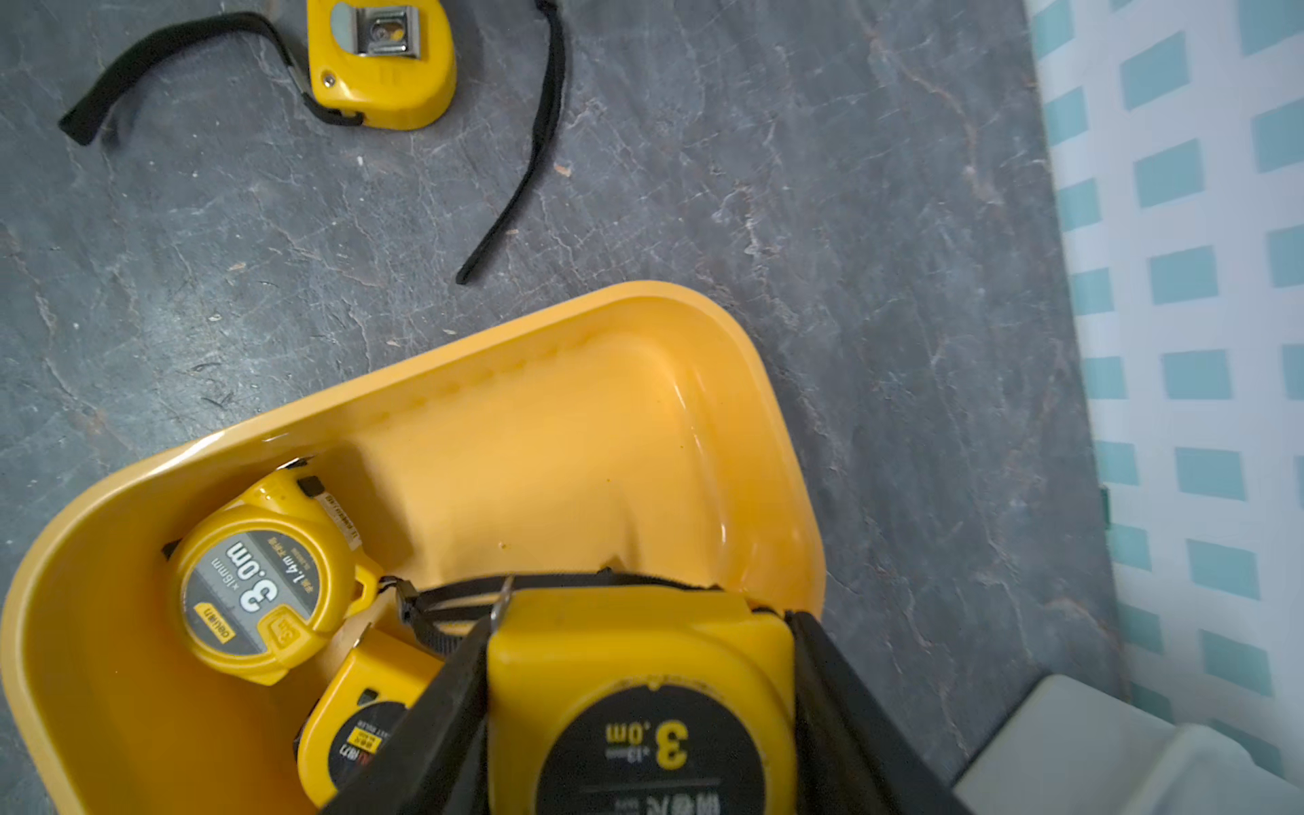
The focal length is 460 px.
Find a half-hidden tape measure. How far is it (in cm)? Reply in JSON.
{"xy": [360, 727], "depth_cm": 17.8}
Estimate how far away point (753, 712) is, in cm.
7.7
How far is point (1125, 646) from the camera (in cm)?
33.2
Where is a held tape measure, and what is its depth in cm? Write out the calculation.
Location: (649, 705)
Edges: (488, 699), (794, 699)
Span in pixels = 794 − 488 = 306 px
Actual span ≈ 5.2 cm
Depth = focal length × actual span / span in pixels = 460 × 5.2 / 306 = 7.8 cm
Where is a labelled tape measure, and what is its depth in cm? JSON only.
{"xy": [260, 586], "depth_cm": 16.4}
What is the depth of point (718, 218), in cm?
25.1
